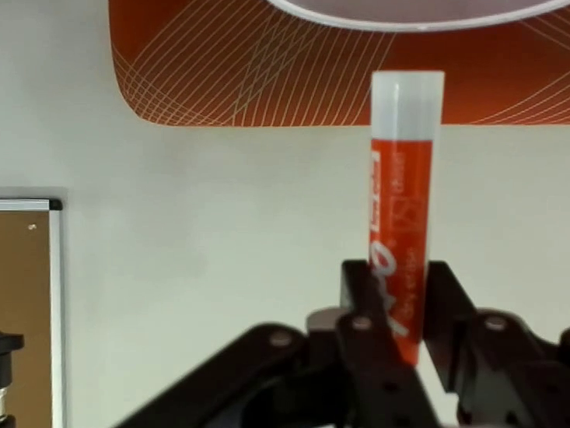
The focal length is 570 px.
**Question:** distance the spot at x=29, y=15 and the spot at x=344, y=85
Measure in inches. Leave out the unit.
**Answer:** 23.4

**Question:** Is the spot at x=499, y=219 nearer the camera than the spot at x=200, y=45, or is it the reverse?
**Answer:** spot at x=200, y=45

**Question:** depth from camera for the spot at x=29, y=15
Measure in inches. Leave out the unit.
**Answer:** 40.4

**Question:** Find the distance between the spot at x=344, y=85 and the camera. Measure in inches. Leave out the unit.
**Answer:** 32.6

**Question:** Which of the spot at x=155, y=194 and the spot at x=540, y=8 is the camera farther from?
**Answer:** spot at x=155, y=194

